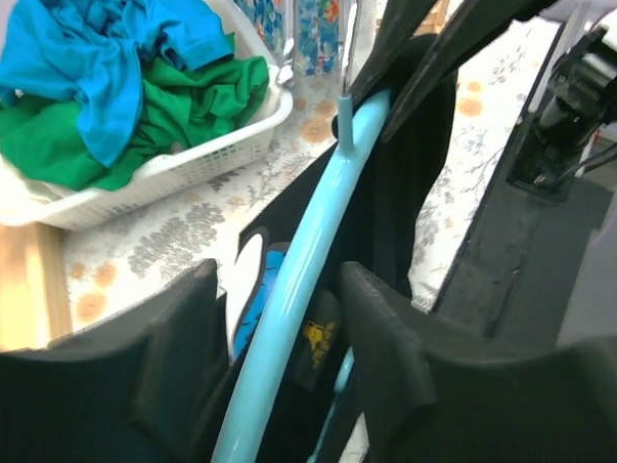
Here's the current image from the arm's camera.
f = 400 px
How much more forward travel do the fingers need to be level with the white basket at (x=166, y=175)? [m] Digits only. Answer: 0.251
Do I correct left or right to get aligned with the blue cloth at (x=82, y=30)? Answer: left
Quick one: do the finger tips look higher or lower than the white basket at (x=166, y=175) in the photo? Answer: Lower
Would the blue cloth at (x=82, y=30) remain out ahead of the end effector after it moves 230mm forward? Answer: Yes
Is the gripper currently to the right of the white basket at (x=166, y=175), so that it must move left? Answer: Yes
